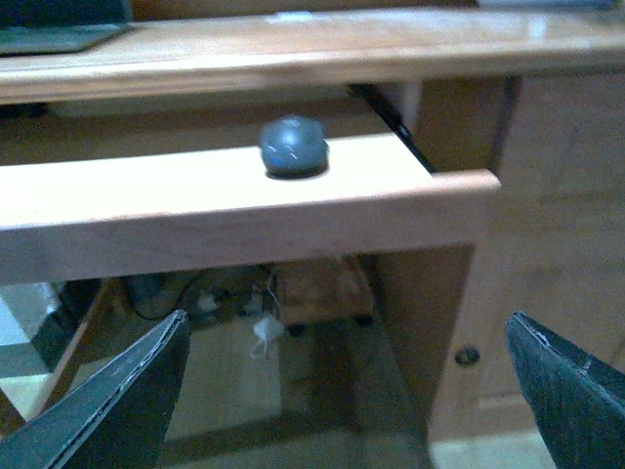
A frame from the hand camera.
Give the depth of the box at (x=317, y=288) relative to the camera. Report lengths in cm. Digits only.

107.4

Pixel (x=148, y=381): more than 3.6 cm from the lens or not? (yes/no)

yes

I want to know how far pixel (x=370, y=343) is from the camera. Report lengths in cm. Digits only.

100.1

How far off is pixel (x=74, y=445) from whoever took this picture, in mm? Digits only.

61

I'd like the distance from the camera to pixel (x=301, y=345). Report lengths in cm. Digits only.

100.7

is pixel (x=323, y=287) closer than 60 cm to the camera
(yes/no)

no

